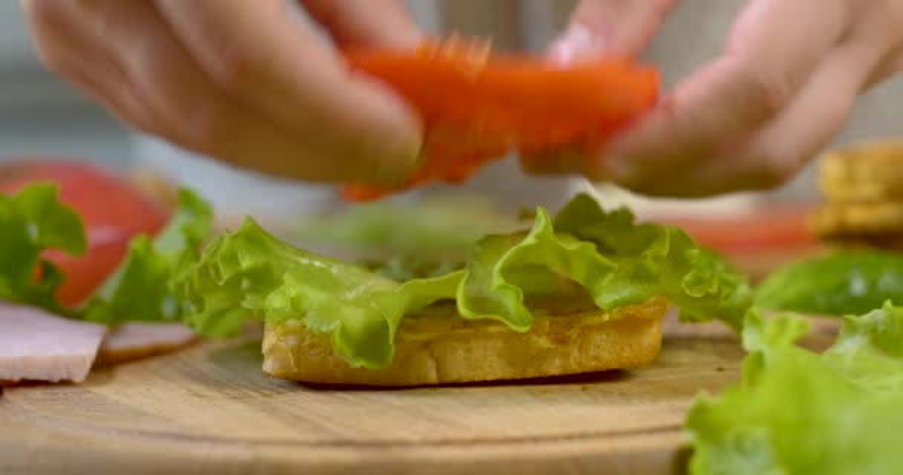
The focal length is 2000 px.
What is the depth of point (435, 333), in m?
0.492
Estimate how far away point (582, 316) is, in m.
0.500
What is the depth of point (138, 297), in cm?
60.6
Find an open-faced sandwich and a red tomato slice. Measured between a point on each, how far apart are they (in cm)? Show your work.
Open-faced sandwich: pixel (465, 302), depth ≈ 48.3 cm
Red tomato slice: pixel (504, 106), depth ≈ 46.9 cm
Difference in the image plane ≈ 4.7 cm
Depth difference = 48.3 - 46.9 = 1.4 cm
Total distance = √(difference in the image plane² + depth difference²) = √(4.7² + 1.4²) = 4.9 cm
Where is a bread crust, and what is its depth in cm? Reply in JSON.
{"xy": [480, 348], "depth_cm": 49.1}
